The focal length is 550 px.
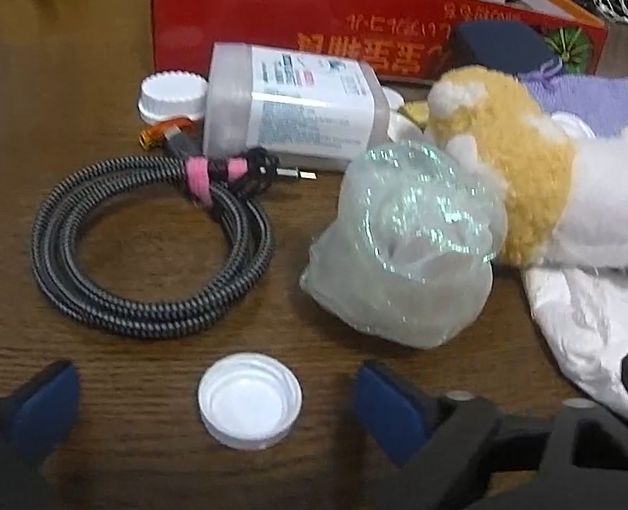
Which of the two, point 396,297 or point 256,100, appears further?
point 256,100

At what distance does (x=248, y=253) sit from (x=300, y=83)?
8.8cm

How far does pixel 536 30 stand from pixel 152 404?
0.325 metres

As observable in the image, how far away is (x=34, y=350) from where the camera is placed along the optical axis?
163mm

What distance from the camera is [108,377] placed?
0.162 meters

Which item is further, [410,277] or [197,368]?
[197,368]

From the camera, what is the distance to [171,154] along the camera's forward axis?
247 millimetres

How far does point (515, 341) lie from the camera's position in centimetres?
19.9

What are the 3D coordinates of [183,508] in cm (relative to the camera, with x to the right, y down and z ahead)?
(-3.3, 7.0, 13.6)

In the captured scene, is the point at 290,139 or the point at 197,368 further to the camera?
the point at 290,139

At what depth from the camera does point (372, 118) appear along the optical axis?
239 mm

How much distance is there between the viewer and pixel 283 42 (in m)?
0.313

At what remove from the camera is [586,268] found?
0.694 ft

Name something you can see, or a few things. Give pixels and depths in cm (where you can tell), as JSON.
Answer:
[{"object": "crumpled clear wrapper", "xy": [406, 250]}, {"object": "open red cardboard box", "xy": [369, 27], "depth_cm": 31.5}, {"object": "small white bottle cap", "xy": [250, 401], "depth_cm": 15.6}, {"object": "coiled braided cable", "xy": [149, 243]}]

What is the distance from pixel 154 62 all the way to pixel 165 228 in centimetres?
14.4

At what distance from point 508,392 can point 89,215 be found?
18.0 cm

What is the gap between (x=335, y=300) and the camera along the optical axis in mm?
167

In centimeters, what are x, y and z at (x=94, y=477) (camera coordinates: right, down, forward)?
(-6.0, 6.4, 13.7)
